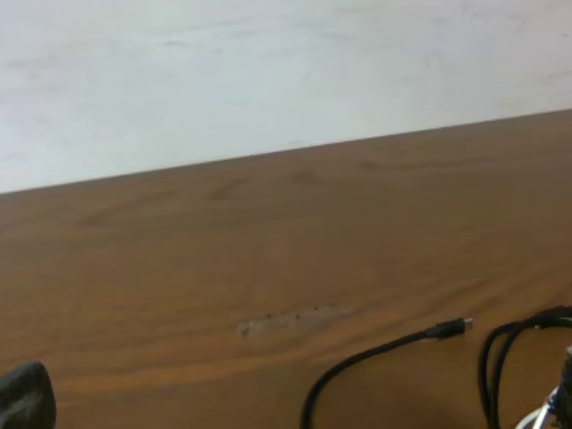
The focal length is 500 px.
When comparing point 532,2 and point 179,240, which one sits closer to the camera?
point 179,240

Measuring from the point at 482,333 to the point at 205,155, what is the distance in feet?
1.282

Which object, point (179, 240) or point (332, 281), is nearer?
point (332, 281)

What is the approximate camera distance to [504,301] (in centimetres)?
35.6

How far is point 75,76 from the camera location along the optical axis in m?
0.544

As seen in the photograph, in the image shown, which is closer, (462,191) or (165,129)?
(462,191)

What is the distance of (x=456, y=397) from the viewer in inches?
11.36

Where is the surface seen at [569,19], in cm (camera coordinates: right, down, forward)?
(33.9, -23.3, 60.0)

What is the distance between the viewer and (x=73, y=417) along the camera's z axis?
0.306 metres

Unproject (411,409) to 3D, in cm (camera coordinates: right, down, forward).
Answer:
(7.2, 11.3, 28.4)

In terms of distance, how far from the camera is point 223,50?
55.6 centimetres

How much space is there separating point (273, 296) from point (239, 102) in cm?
28.0

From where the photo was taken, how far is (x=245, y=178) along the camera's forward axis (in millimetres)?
576

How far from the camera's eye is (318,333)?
1.139 ft

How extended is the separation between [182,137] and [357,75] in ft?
0.712

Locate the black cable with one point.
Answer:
(369, 355)

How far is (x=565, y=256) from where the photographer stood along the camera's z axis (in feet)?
1.293

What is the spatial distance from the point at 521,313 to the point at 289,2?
1.281ft
